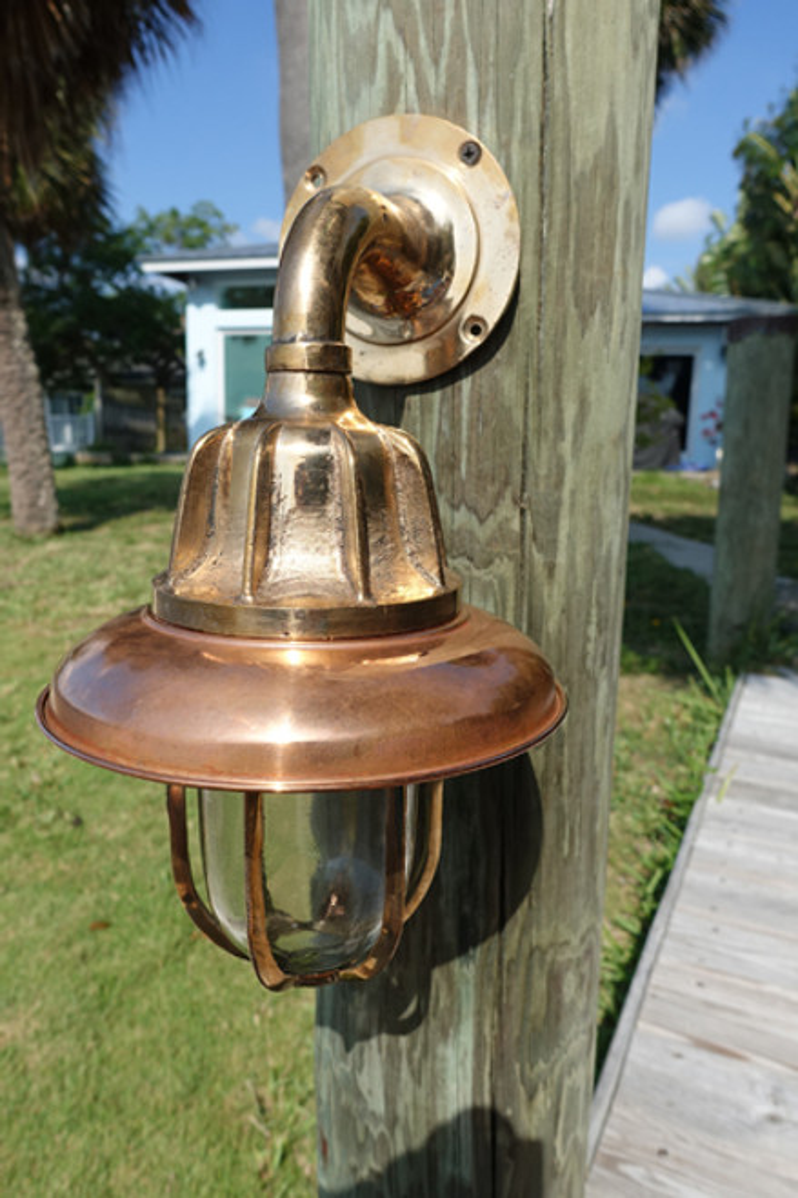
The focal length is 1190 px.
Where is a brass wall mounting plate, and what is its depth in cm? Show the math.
Location: (433, 249)
Edges: (413, 117), (431, 377)
Size in pixels = sqrt((431 - 413)^2 + (377 - 117)^2) = 261 px
True size ≈ 13.5 cm
Depth = focal length * true size / size in pixels = 1190 * 13.5 / 261 = 61.6 cm
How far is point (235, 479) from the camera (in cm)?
57.2
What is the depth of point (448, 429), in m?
0.629
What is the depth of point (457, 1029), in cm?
64.4
